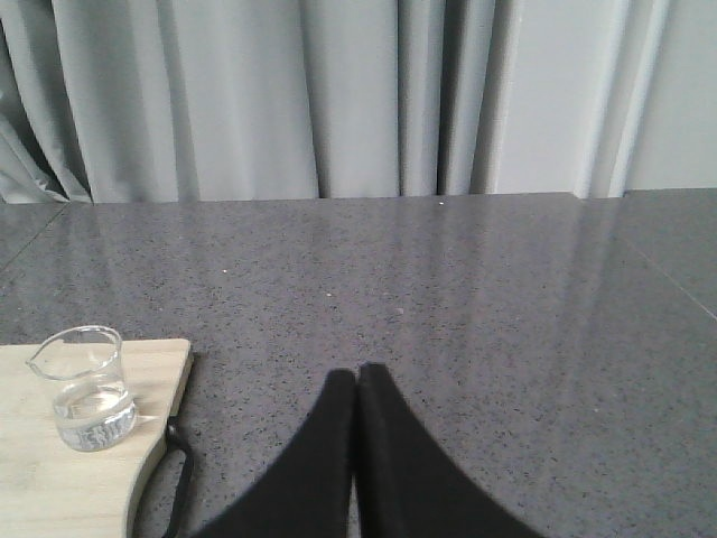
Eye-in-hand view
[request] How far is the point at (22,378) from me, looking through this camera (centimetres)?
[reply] 38.9 centimetres.
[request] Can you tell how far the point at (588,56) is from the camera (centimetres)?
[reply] 69.3 centimetres.
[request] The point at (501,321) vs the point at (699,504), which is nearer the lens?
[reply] The point at (699,504).
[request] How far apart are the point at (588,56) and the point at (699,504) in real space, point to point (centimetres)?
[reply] 54.9 centimetres.
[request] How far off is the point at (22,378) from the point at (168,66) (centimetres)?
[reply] 42.7 centimetres.
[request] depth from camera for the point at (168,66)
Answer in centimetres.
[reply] 67.5 centimetres.
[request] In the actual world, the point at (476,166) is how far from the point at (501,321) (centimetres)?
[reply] 34.2 centimetres.
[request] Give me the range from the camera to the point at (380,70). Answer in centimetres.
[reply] 66.8 centimetres.
